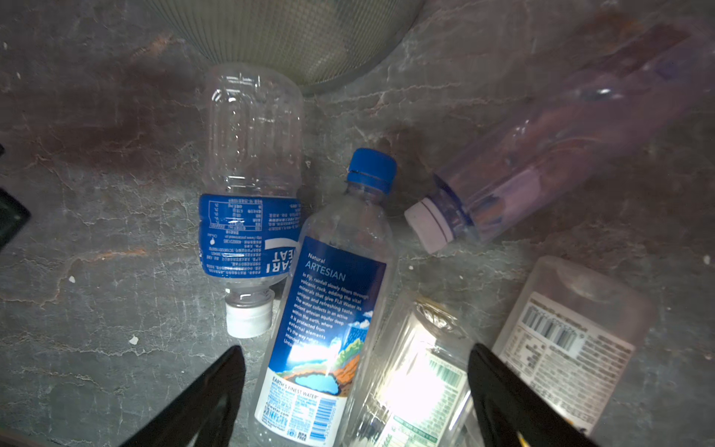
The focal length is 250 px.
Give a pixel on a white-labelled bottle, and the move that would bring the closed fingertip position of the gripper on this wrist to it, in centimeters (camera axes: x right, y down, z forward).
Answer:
(568,339), offset (11.8, 1.2, 4.3)

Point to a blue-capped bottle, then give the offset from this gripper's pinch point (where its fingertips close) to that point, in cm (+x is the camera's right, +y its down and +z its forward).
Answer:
[328, 310], offset (-1.3, -0.3, 4.4)

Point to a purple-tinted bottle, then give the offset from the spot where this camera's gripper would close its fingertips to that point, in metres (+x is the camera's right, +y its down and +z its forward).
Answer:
[542, 155], offset (0.105, -0.082, 0.043)

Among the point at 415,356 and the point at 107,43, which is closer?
the point at 415,356

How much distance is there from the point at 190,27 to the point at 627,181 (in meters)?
0.294

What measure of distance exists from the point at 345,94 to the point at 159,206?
0.184 metres

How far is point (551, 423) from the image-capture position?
0.060 m

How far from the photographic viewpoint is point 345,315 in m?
0.138

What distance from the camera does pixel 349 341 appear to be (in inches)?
5.48

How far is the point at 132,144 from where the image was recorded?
8.71 inches

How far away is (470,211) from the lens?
0.473 feet

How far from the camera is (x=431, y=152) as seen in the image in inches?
7.63

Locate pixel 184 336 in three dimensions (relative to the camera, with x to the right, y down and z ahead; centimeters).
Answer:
(-14.8, 9.9, 22.1)

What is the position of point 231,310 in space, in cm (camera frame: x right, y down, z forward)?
(-8.1, 5.7, 16.6)

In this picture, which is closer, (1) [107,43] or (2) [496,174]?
(2) [496,174]

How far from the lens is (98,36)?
0.222m

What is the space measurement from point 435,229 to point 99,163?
29.2cm

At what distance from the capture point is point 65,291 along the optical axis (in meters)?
0.233

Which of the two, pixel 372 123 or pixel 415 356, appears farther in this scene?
pixel 372 123

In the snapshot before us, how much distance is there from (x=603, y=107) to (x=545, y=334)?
120mm
